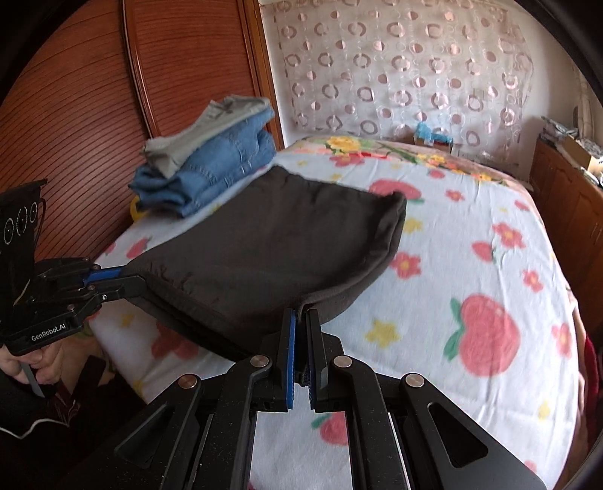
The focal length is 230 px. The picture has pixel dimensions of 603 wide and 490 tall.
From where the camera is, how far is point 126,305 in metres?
0.214

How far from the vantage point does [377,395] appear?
0.061 m

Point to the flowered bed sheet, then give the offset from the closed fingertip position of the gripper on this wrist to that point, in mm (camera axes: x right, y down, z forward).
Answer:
(471, 264), offset (166, -31, 57)

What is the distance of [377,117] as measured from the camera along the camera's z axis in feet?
5.345

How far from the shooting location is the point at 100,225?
57.3 centimetres

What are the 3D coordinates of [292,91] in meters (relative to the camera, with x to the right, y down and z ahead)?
(-0.066, -1.514, 1.748)

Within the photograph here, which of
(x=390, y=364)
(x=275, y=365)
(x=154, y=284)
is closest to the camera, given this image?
(x=275, y=365)

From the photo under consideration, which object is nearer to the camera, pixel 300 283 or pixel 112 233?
pixel 300 283

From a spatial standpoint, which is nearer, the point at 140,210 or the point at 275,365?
the point at 275,365

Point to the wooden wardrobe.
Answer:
(94,94)

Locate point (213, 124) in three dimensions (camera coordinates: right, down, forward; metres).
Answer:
(-0.140, -0.217, 0.318)

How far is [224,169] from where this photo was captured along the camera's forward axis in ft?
1.038

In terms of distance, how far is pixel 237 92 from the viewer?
3.046 feet

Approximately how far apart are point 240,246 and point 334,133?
2042mm

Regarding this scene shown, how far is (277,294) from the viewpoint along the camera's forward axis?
0.184 meters

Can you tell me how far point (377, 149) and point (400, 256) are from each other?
119.1 cm

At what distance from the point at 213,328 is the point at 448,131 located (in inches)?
80.94

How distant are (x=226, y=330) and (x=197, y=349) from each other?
5.3 centimetres

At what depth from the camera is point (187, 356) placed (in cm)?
16.7
